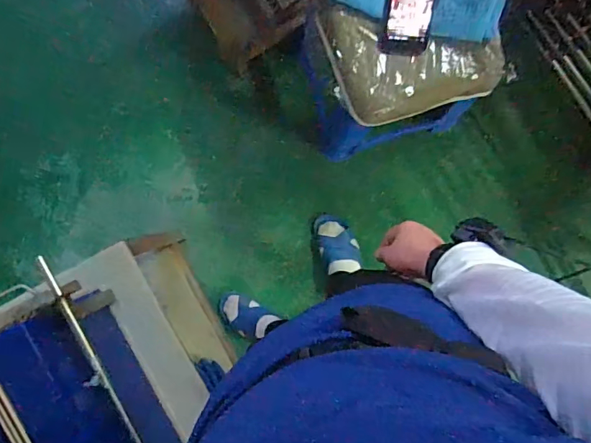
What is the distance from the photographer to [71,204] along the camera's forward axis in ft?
4.463

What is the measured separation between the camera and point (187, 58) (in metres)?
1.321

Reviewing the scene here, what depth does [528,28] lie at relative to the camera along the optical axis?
1143 mm

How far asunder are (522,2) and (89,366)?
115.5 cm

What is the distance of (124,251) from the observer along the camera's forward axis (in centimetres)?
86.6

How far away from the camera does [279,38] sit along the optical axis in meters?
1.256

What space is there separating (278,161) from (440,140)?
461 millimetres

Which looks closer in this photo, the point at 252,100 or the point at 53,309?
the point at 53,309

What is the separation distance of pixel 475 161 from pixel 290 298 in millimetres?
646

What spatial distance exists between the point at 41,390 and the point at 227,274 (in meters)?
0.779

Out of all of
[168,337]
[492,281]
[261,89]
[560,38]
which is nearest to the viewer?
[492,281]

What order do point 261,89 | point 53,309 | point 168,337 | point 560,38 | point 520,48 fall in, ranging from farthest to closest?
1. point 261,89
2. point 520,48
3. point 560,38
4. point 168,337
5. point 53,309

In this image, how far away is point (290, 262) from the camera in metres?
1.354

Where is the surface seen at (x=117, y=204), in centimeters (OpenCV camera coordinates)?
(-51.7, -5.0, 133.9)

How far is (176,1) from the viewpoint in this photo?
1277 mm

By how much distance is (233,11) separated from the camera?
125.7cm

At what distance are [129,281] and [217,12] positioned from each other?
78.7 cm

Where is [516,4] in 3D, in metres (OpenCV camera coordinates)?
(0.493, -0.486, 1.134)

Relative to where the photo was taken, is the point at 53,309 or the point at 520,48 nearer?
the point at 53,309

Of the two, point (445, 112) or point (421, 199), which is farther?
point (421, 199)

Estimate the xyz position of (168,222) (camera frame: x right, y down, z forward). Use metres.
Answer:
(-0.379, 0.003, 1.380)

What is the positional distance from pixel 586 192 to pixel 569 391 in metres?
1.140

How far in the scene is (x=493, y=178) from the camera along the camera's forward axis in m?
1.376
